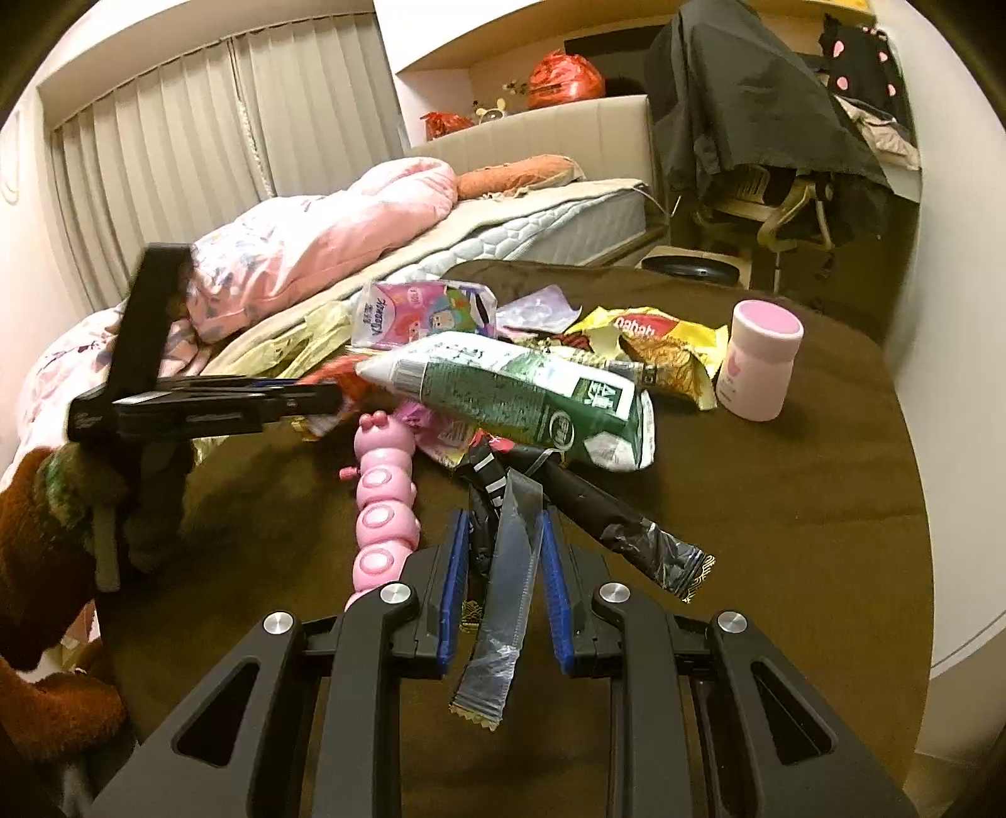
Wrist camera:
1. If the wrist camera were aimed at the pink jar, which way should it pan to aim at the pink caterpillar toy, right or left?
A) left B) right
A
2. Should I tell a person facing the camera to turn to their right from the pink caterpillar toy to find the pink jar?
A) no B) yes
A
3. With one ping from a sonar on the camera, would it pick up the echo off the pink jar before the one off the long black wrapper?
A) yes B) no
B
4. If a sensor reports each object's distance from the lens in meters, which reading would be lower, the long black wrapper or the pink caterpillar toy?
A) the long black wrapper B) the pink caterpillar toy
A
